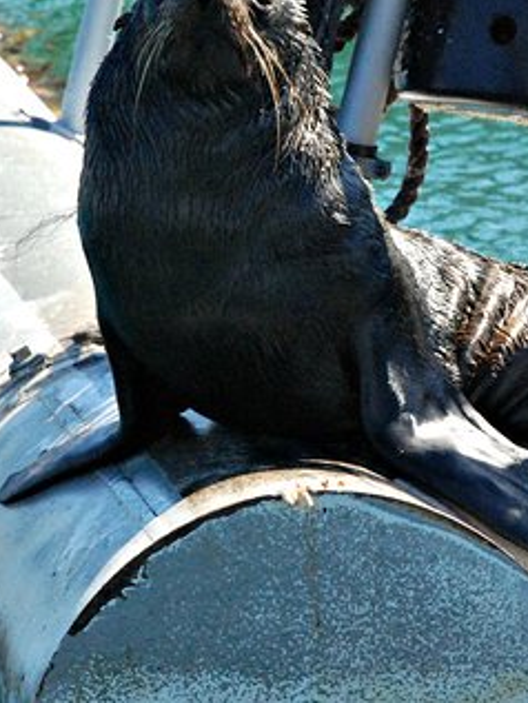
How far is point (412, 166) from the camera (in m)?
10.594
